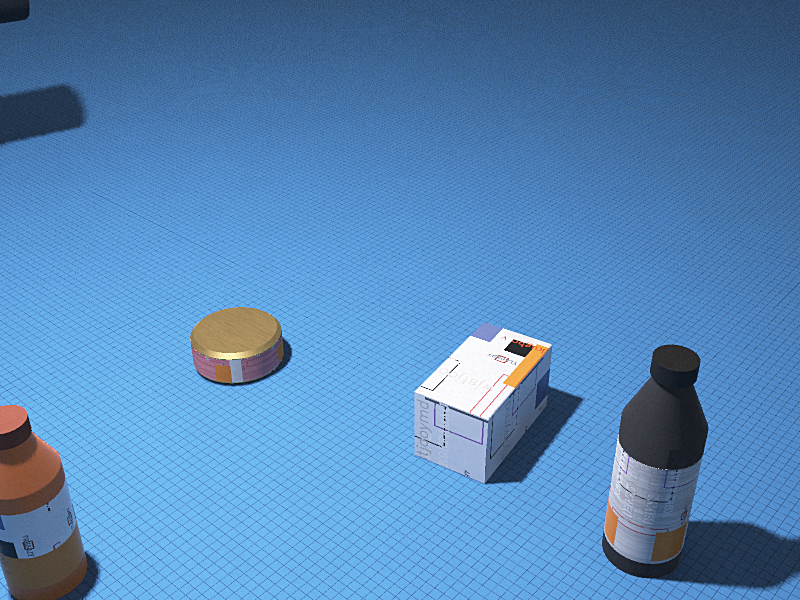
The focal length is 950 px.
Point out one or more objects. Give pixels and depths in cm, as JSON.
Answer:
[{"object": "can", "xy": [237, 345], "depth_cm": 86.6}]

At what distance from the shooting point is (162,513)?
2.414ft

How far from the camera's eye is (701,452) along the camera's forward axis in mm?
630

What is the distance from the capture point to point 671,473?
2.053 feet

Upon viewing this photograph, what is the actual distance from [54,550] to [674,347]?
0.438 meters

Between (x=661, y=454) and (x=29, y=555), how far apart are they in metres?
0.426

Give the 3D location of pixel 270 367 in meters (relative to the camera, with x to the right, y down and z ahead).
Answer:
(-0.120, 0.063, 0.880)

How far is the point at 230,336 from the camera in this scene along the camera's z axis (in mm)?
878

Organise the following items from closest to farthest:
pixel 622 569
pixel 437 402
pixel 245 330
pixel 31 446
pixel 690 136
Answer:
pixel 31 446
pixel 622 569
pixel 437 402
pixel 245 330
pixel 690 136

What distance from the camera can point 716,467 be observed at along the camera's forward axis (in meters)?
0.777

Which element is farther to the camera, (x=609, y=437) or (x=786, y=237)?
(x=786, y=237)

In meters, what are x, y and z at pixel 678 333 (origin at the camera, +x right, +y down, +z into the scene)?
(0.276, 0.033, 0.941)

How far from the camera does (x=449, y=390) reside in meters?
0.755

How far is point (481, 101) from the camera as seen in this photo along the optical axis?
58.56 inches

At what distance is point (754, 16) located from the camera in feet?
6.162

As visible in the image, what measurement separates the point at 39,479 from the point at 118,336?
336 millimetres

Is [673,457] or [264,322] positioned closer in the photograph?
[673,457]

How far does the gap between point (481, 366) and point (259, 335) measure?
0.221 meters
